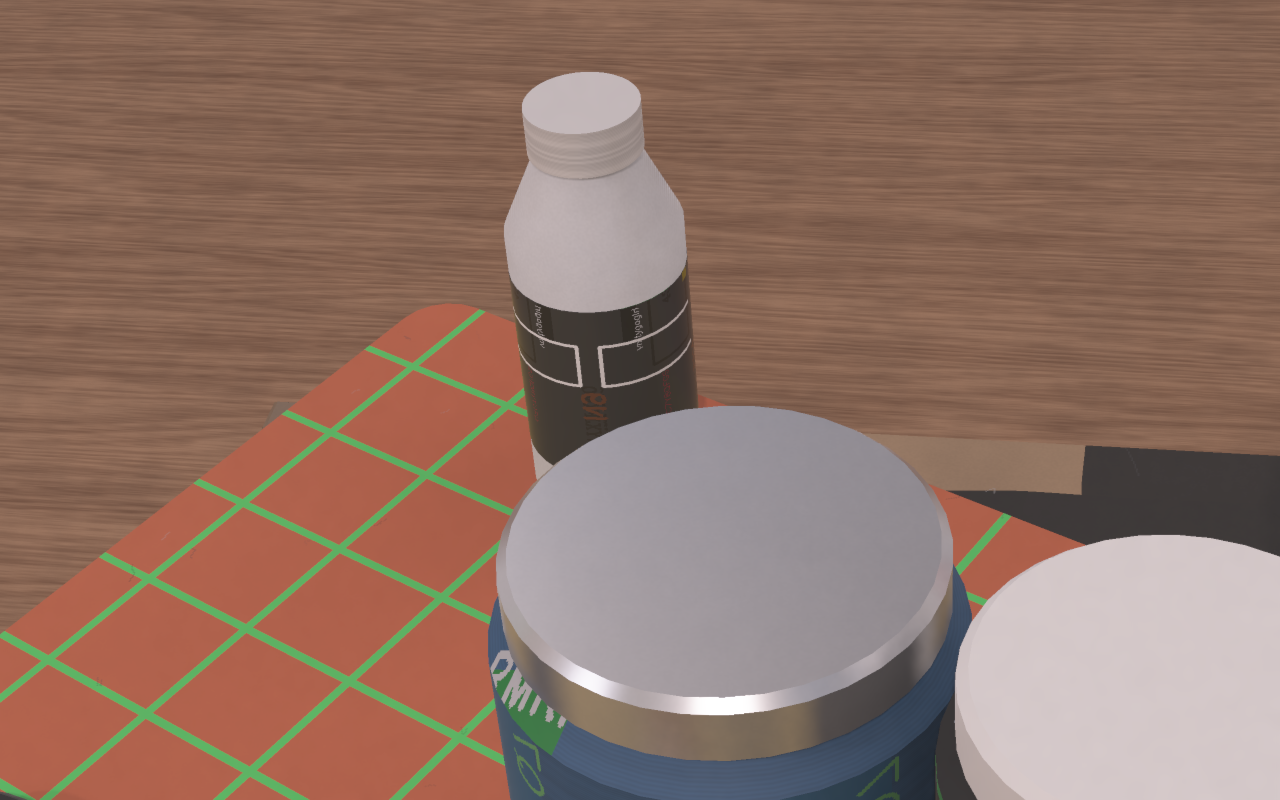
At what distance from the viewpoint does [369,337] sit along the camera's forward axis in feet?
6.68

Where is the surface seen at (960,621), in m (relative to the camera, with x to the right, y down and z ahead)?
(0.058, 0.040, 0.422)

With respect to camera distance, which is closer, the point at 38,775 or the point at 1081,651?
the point at 1081,651

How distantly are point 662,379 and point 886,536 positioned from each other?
0.21 meters

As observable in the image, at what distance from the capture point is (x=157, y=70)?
95.96 inches

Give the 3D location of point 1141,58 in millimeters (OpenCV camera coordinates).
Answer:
(496, -338, 2308)

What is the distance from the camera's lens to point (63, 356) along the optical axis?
2.05 m

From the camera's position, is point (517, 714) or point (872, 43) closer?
point (517, 714)

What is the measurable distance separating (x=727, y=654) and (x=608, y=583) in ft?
0.09

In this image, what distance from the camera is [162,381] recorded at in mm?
2007

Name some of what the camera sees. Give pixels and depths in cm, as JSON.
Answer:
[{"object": "jar", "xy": [726, 616], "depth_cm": 40.1}]

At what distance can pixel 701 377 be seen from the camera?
1955 mm

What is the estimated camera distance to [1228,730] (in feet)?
1.17

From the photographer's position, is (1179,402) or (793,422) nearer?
(793,422)

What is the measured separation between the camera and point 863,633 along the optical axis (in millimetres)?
395

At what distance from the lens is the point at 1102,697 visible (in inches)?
14.31

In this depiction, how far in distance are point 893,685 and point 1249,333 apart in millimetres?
1621
